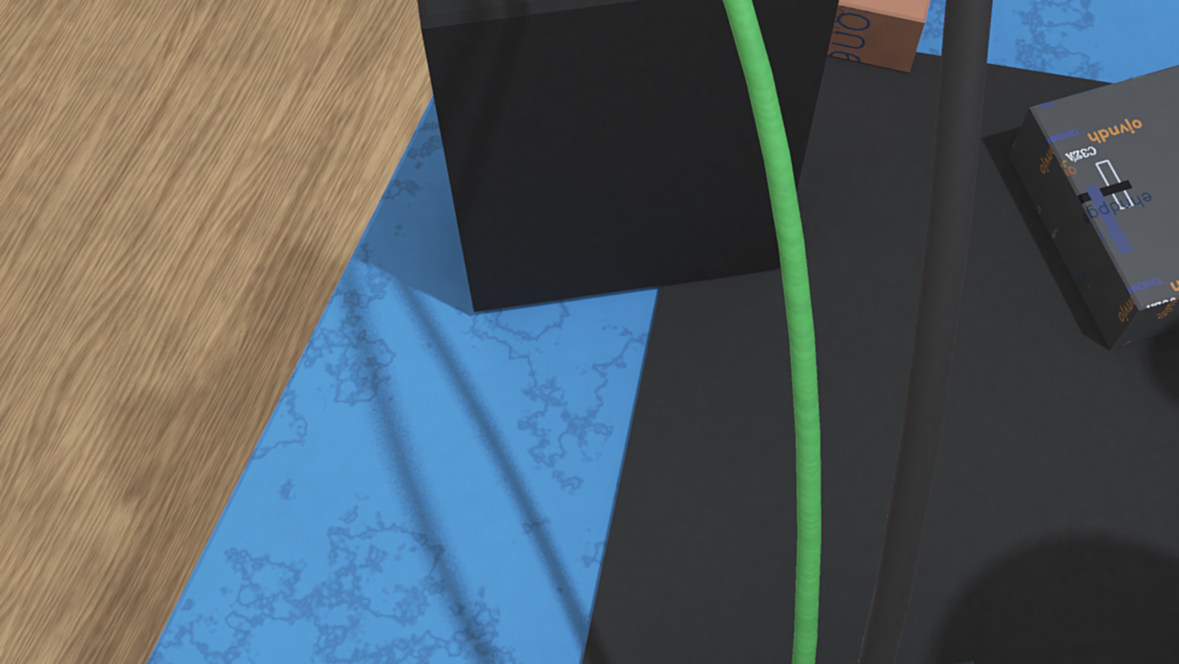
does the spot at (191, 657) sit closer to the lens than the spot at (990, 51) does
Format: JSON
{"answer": true}
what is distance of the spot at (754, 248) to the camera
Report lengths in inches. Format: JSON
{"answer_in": 17.7}
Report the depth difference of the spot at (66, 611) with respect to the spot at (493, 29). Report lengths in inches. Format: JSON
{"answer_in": 35.3}
